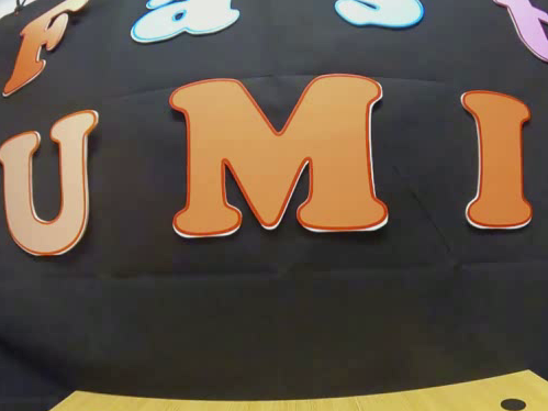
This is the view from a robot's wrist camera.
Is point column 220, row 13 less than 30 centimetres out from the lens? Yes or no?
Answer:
no
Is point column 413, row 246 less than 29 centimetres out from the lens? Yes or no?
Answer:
no
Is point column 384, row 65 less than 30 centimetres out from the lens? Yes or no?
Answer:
no
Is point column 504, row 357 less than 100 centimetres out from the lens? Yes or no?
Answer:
yes
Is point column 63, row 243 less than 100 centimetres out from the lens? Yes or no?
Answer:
yes
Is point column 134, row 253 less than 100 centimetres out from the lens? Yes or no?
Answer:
yes
